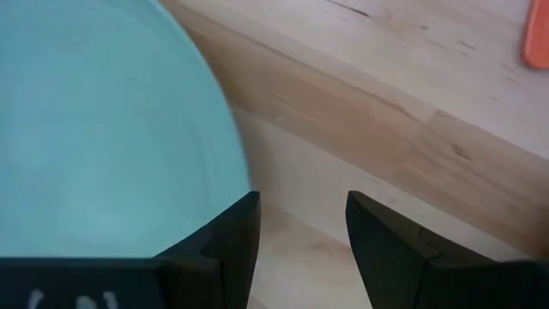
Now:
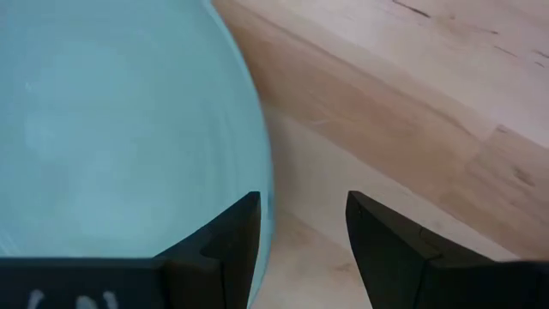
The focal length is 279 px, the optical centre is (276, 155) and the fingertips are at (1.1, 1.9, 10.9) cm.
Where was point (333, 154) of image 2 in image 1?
[300, 147]
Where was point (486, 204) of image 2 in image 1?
[433, 179]
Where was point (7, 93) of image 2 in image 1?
out of view
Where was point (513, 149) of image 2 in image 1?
[450, 129]
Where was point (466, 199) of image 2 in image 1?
[415, 176]
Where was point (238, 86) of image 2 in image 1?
[205, 91]
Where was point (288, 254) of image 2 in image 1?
[269, 239]
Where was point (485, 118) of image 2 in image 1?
[425, 104]
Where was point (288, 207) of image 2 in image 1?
[267, 198]
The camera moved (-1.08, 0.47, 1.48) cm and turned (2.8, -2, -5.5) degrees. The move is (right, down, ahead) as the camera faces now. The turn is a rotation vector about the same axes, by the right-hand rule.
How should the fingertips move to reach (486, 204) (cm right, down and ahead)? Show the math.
In image 1: (433, 179)
Lens distortion: small
Corrected for the turn = (433, 179) rotated by (-2.8, 2, 5.5) degrees = (443, 209)
Parallax in x = 443 − 486 = -43 px
Pixels from centre = 443 − 276 = 167 px
Depth = (focal length × move right − pixels from centre × move ahead) / parallax = (279 × (-1.08) − 167 × 1.48) / (-43) = (-301.32 − 247.16) / (-43) = -548.48 / (-43) = 12.8 cm
Right of the camera ≈ 9.8 cm
Down from the camera ≈ 2.3 cm
Offset = (right, down, depth) − fingertips = (9.8, 2.3, 12.8) − (1.1, 1.9, 10.9) = (8.7, 0.4, 1.9) cm
Between the fingers? no
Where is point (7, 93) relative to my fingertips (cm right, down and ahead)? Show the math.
In image 1: out of view, so can't triangulate
Depth ≈ 17.5 cm
Right of the camera ≈ -17.1 cm
Down from the camera ≈ -3.9 cm
Offset = (right, down, depth) − fingertips = (-17.1, -3.9, 17.5) − (1.1, 1.9, 10.9) = (-18.2, -5.8, 6.6) cm
Between the fingers? no
